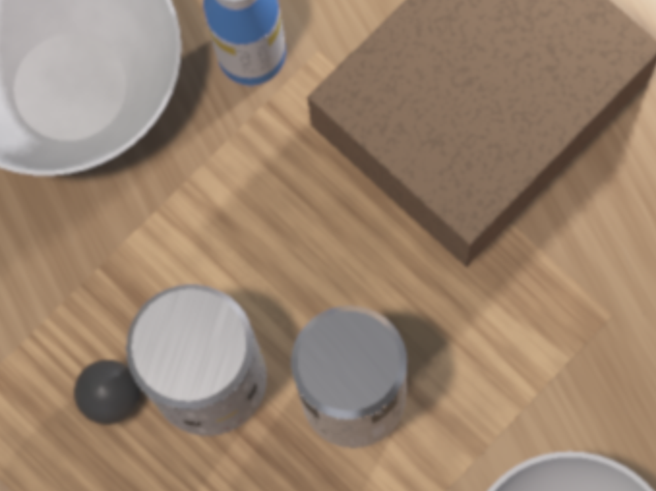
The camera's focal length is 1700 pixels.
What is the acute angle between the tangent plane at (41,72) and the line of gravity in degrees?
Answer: 90 deg
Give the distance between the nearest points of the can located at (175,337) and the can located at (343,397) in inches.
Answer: 0.9 inches
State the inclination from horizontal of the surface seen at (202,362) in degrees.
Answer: 0 deg
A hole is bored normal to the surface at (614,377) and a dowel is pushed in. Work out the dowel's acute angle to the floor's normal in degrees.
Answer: 0 deg
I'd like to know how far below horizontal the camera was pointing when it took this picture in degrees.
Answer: 75 deg
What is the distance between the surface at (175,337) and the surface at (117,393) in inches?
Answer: 3.4 inches
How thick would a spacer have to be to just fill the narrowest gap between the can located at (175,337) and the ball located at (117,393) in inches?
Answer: 0.2 inches
